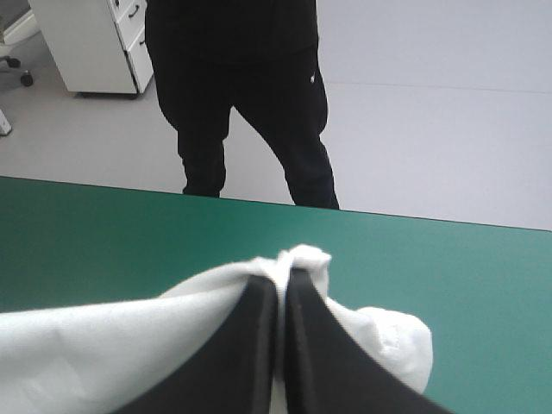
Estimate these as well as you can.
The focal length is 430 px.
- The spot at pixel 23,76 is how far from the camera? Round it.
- It's about 91 inches away.
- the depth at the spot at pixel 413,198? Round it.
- That's 64 inches.
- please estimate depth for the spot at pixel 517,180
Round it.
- I'd estimate 66 inches.
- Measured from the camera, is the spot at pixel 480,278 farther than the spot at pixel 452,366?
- yep
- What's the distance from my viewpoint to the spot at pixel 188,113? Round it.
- Depth: 43 inches.
